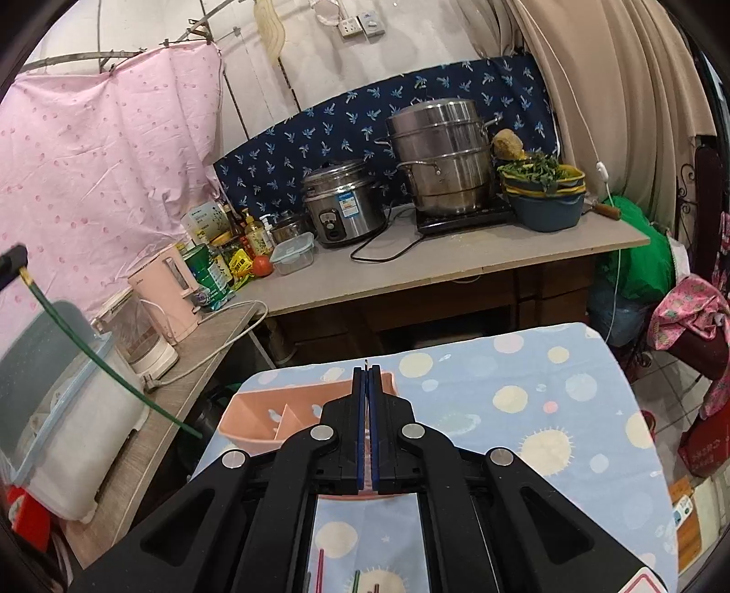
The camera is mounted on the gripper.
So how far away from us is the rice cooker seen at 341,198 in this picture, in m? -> 0.822
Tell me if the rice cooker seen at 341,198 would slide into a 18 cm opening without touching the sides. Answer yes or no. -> No
